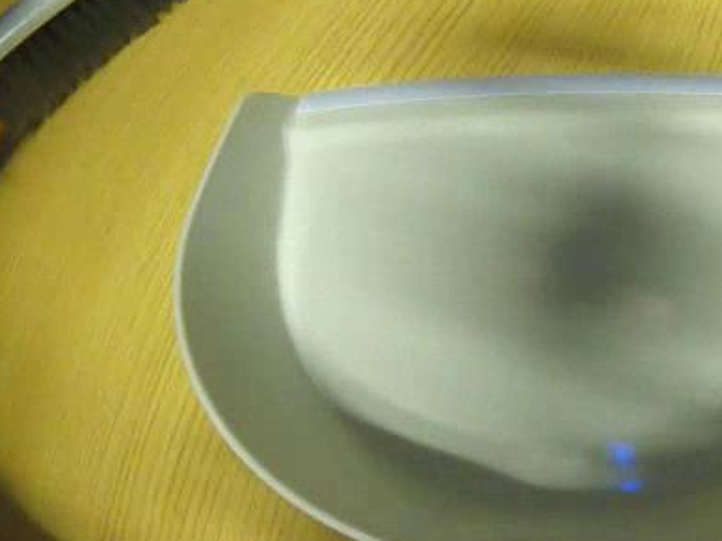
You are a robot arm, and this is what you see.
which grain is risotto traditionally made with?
rice, usually arborio
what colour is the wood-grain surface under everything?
yellowish tan
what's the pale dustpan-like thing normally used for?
collecting swept-up dirt
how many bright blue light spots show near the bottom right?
two
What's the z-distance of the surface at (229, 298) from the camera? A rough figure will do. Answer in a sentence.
I'd estimate 17cm.
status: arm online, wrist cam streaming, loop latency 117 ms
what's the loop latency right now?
117 ms
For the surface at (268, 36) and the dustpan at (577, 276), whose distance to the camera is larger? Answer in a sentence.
That would be the surface at (268, 36).
